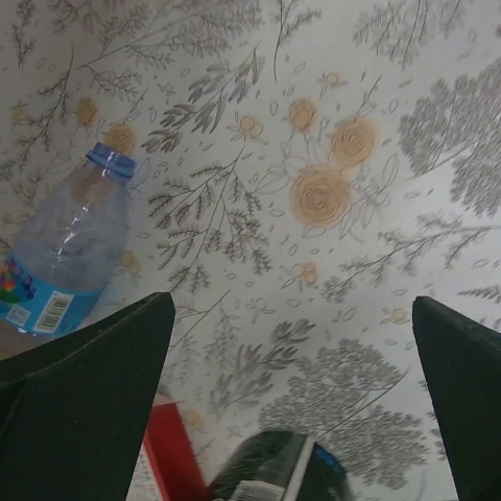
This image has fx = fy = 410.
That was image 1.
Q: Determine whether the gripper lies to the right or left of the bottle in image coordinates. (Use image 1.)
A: right
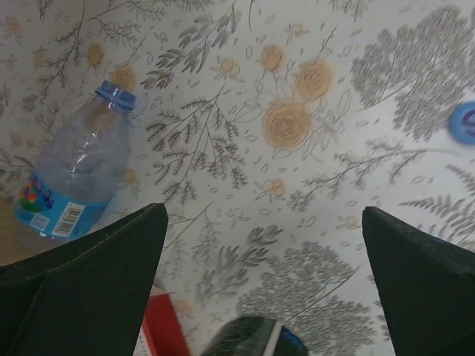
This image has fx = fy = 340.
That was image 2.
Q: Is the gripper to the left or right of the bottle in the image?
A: right
